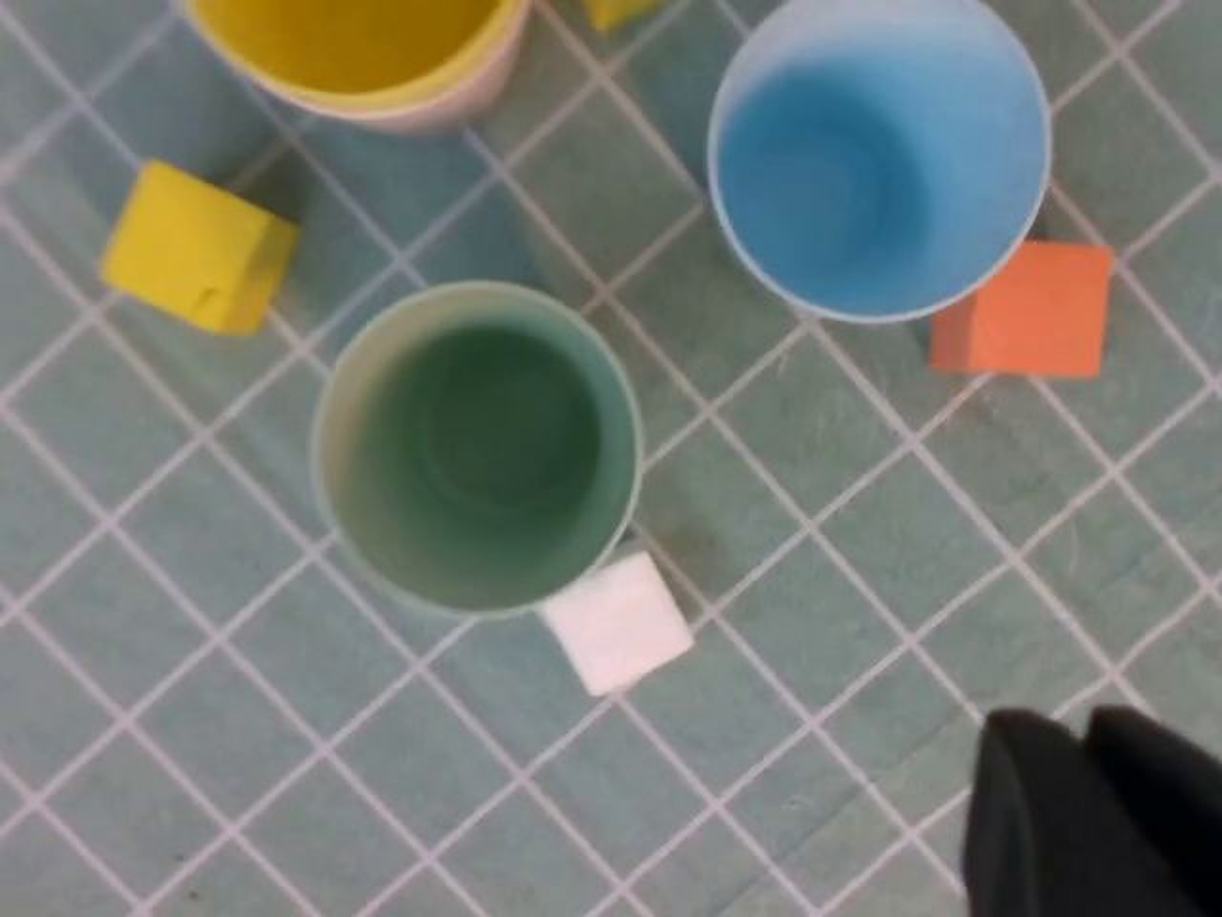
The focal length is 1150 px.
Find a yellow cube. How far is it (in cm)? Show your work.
Position in the image: (205, 256)
Edge pixels: (170, 311), (226, 194)
Span in the image = √((226 - 170)² + (311 - 194)²) = 130 px
True span ≈ 3.8 cm
Depth = focal length × true span / span in the image = 1150 × 3.8 / 130 = 33.6 cm
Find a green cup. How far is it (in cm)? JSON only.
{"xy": [478, 428], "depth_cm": 37.2}
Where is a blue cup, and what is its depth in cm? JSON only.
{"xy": [881, 144], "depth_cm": 35.5}
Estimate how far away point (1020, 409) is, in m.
0.381
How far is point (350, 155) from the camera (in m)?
0.369
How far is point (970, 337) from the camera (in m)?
0.339
